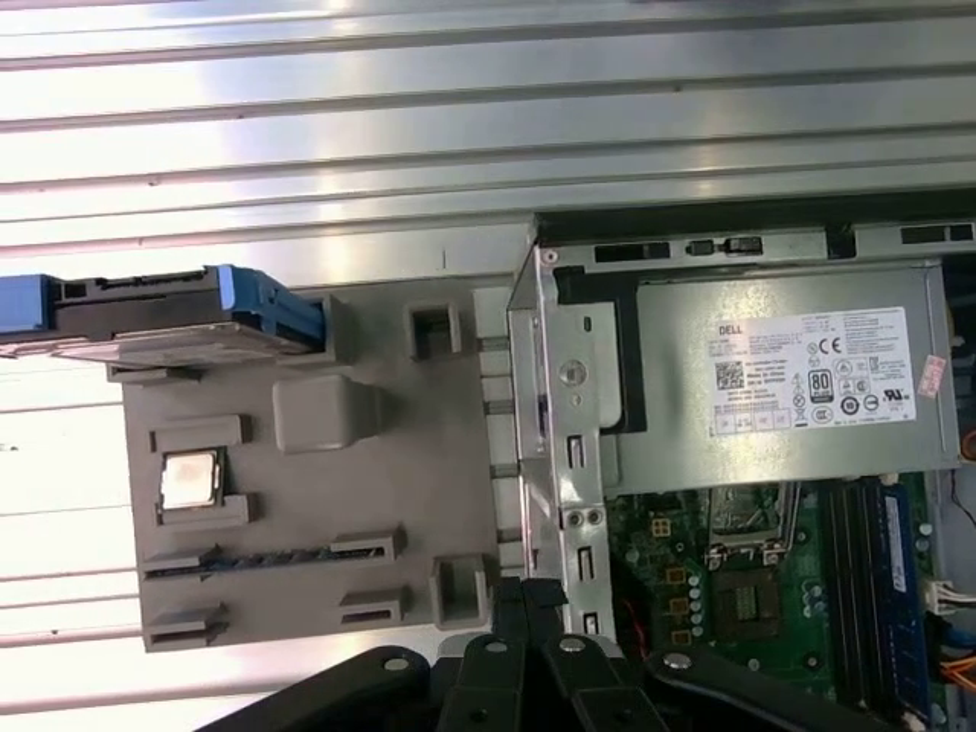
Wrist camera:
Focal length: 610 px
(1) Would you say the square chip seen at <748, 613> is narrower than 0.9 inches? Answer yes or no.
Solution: No
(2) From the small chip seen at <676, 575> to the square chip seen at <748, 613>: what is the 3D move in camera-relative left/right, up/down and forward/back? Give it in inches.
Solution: 1.7 right, 0.9 down and 0.0 forward
